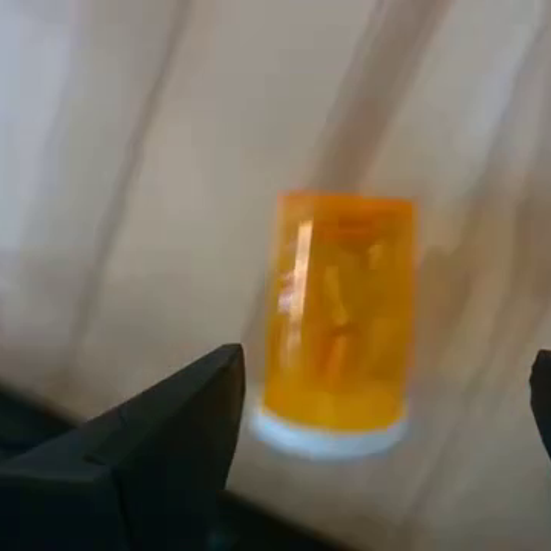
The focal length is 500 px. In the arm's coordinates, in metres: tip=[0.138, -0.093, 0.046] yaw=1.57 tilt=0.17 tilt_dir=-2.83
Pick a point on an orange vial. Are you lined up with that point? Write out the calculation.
Orange vial: pixel (339, 312)
Going straight down, the gripper lands at: (384, 331)
Gap right in the image: about -0.013 m
Gap up in the image: about 0.005 m
Image right, in the arm's axes = (cos(yaw), sin(yaw)) = (cos(1.57), sin(1.57)) = (0.001, 1.000)
Image up, in the arm's axes = (-sin(yaw), cos(yaw)) = (-1.000, 0.001)
Move = gap right * image right + gap up * image up = -0.013 * (0.001, 1.000) + 0.005 * (-1.000, 0.001) = (-0.005, -0.013) m
New position = tip + move = (0.138, -0.093) + (-0.005, -0.013) = (0.133, -0.106) m
Distance to move = sqrt((-0.005)^2 + (-0.013)^2) = 0.014 m
Lined up (within 0.02 m)? 0.014 < 0.02, so yes
